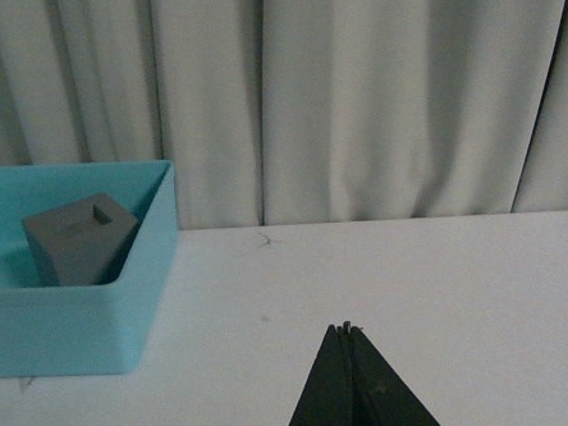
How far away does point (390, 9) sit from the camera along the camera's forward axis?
0.513m

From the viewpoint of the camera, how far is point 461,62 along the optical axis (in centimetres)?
54.0

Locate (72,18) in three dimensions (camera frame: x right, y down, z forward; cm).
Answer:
(-20.5, -18.9, 49.3)

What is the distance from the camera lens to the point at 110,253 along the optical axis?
490mm

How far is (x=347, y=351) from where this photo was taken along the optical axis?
0.088m

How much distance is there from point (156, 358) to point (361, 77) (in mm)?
351

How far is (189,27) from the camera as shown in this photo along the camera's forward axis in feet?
1.643

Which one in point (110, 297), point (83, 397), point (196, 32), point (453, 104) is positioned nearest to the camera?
point (110, 297)

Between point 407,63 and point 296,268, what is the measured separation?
0.250 m

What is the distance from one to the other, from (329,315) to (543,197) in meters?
0.338

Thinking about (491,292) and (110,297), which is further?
(491,292)

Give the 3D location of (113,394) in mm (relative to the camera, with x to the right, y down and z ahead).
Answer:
(-143, 152, 420)

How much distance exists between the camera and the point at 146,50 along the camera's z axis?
52.3 cm

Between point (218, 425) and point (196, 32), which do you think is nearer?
point (218, 425)

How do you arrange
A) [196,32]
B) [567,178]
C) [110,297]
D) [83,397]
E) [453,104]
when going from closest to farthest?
[110,297] → [83,397] → [196,32] → [453,104] → [567,178]

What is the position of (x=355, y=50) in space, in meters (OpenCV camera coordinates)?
(0.073, -0.167, 0.527)

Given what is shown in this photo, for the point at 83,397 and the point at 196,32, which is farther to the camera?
the point at 196,32

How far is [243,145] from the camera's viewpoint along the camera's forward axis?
23.08 inches

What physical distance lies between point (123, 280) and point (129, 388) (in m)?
0.101

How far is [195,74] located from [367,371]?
0.489 metres

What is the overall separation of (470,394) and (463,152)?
290 mm

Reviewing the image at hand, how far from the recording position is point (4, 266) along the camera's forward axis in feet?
1.900

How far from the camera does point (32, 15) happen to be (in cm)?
49.4
